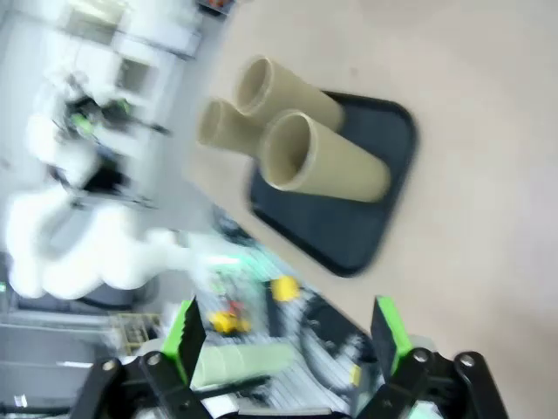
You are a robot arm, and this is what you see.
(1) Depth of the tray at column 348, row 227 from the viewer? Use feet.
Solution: 1.5ft.
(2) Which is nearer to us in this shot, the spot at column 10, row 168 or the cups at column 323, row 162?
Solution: The cups at column 323, row 162.
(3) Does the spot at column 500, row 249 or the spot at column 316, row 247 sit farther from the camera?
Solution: The spot at column 316, row 247.
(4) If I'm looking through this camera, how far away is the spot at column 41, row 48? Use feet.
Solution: 8.2ft.
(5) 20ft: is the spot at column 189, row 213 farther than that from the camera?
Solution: No.
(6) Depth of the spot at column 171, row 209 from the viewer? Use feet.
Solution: 11.1ft.
